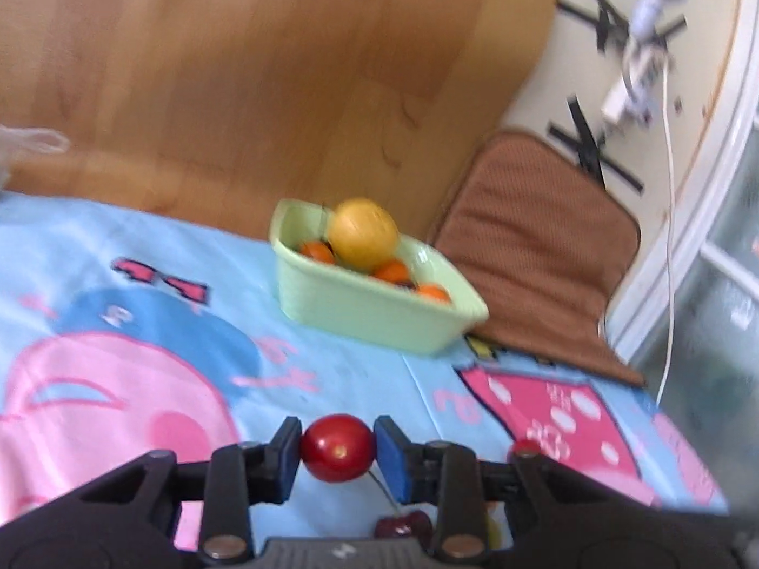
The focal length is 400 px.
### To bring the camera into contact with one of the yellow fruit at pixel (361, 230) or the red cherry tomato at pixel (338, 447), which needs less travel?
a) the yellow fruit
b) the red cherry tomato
b

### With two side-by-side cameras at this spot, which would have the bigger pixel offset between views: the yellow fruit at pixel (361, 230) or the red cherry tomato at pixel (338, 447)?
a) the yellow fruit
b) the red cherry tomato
b

